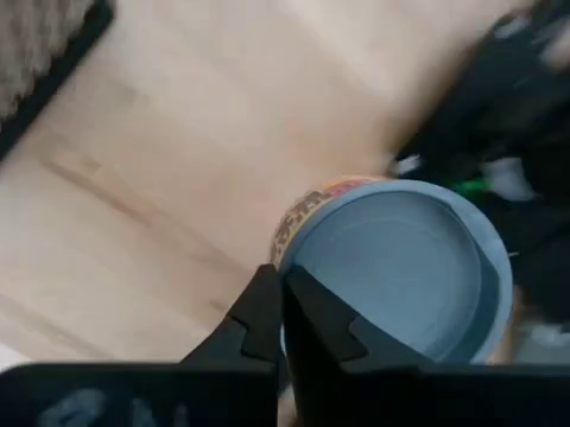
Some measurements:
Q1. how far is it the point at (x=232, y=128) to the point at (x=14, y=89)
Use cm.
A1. 11.0 cm

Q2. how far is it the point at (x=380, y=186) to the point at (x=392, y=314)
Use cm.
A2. 4.0 cm

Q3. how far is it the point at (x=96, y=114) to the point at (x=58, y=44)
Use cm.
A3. 4.1 cm

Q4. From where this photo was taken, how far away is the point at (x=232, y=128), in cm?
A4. 22.4 cm

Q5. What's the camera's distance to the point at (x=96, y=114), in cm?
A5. 20.0 cm

